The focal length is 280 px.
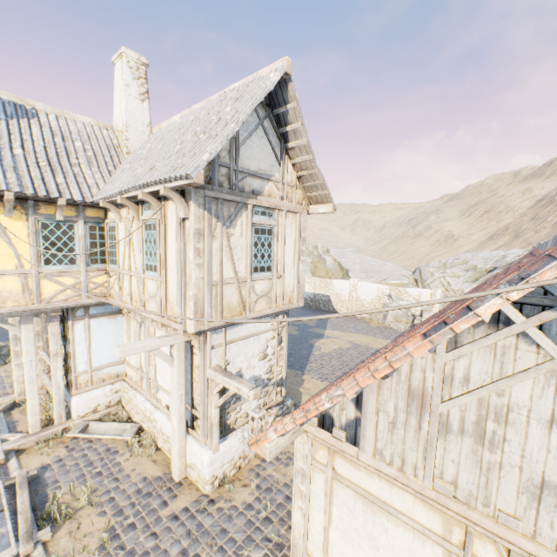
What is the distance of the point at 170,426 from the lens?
24.9 feet

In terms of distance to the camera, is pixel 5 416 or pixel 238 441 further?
pixel 5 416

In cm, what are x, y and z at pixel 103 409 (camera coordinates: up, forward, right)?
(-439, 934, -588)

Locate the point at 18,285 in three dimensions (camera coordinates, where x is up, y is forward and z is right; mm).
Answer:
(-191, 7172, -6690)

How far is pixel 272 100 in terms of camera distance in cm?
701

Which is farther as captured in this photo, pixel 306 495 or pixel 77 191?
pixel 77 191

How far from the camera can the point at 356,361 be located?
14562 millimetres

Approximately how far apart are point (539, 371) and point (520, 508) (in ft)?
4.70

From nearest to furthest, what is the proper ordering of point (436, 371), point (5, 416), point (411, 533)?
1. point (436, 371)
2. point (411, 533)
3. point (5, 416)

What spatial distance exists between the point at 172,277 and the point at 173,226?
1.10 metres

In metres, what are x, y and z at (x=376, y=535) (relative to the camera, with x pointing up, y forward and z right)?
(-3.60, 3.89, 1.37)

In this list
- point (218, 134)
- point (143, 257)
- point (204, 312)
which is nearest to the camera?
point (218, 134)

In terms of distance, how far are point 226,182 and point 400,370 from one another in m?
5.19

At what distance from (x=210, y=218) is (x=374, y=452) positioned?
16.6 ft

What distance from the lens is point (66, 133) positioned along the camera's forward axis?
8.72 meters

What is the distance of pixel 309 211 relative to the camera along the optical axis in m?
8.83

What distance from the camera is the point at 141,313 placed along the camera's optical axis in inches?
285

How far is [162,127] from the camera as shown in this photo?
9.82 meters

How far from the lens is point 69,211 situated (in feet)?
25.6

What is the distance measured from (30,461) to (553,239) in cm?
1171

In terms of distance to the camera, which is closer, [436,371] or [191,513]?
[436,371]

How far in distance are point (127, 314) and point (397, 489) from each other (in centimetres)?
884

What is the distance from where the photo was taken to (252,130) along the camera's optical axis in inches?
266
